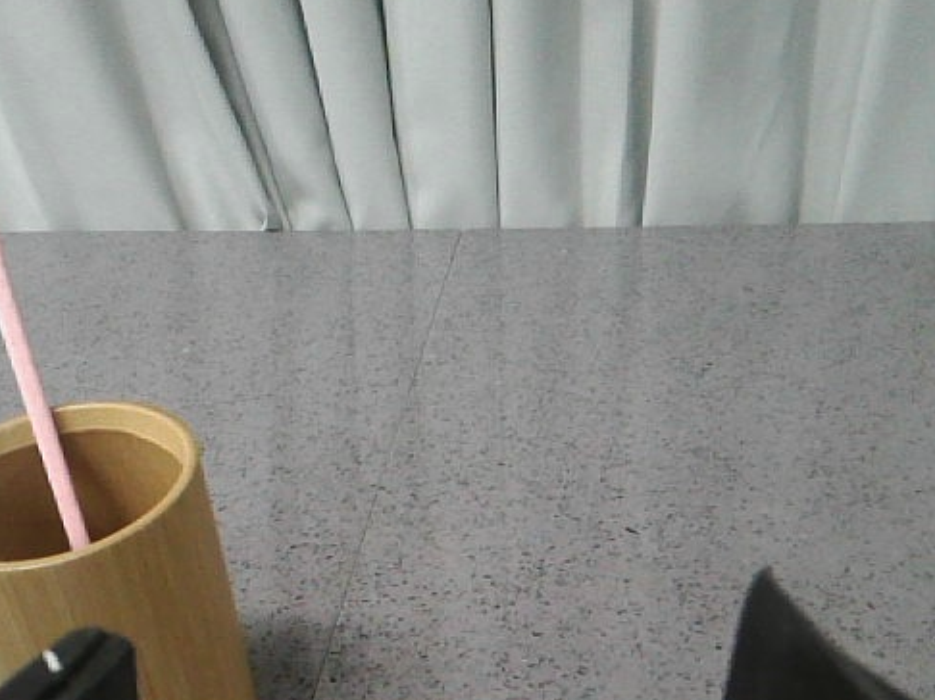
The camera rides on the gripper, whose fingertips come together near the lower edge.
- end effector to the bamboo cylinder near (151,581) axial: 0.135 m
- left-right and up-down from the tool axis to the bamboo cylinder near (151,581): left 0.076 m, then down 0.062 m
